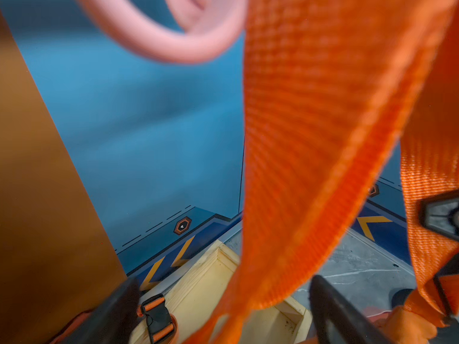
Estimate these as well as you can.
What side-to-side motion aligns the claw with the black buckle at pixel (153, 309)? Roughly is fine.
Answer: Left by 125 mm.
How much does the wrist need to advance for the fingertips to be even with the black buckle at pixel (153, 309)? Roughly is fine.
Answer: Around 148 mm.
In the gripper frame, how far must I translate up or down so I'm aligned with the black buckle at pixel (153, 309)? Roughly is fine.
Answer: Down by 265 mm.
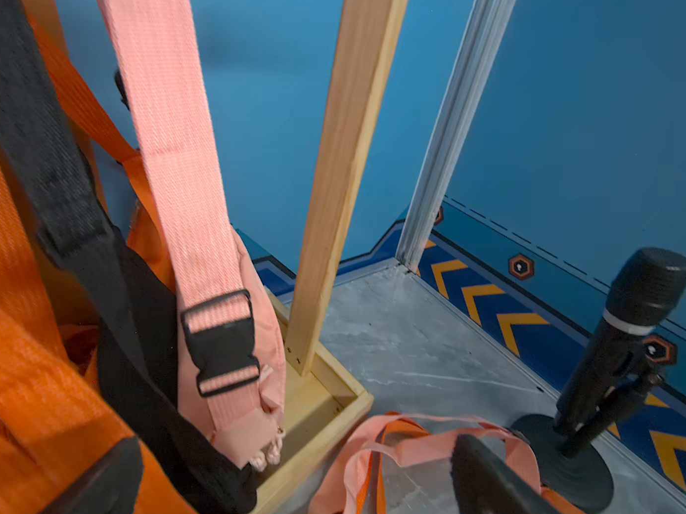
What side-to-side motion aligns the claw with the pink strap at pixel (344, 480)? Roughly is fine.
Answer: Right by 46 mm.
How much does the wrist need to advance for the fingertips to be even with the pink strap at pixel (344, 480)? Roughly is fine.
Answer: Around 150 mm.
In the gripper frame, how far must I translate up or down so I'm aligned with the pink strap at pixel (344, 480)? Roughly is fine.
Answer: Down by 253 mm.
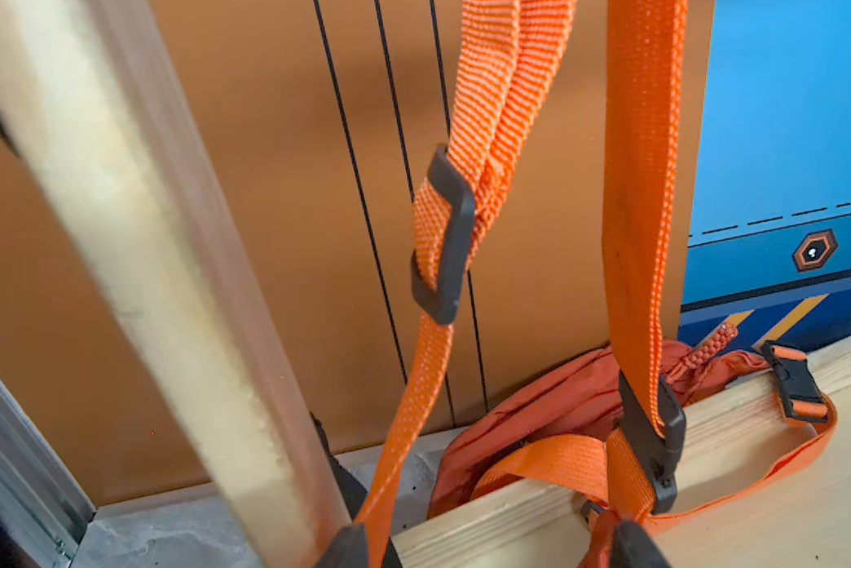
What side-to-side motion aligns the claw with the black buckle at pixel (440, 300)? Roughly is fine.
Answer: Left by 11 mm.
How much does the wrist need to advance for the fingertips to be even with the black buckle at pixel (440, 300)? Roughly is fine.
Answer: Around 33 mm.
In the gripper frame, how far must I translate up or down so I'm aligned with the strap at pixel (484, 130)? Roughly is fine.
Answer: Up by 59 mm.
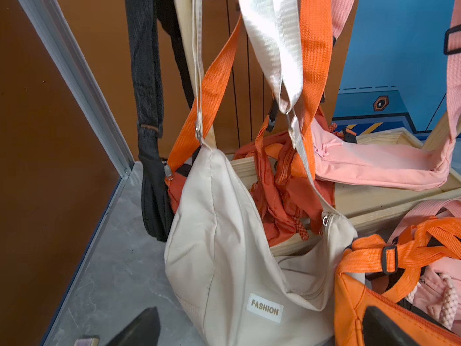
What side-to-side motion aligns the claw with the bag at pixel (413, 341)? Roughly is fine.
Answer: Right by 50 mm.
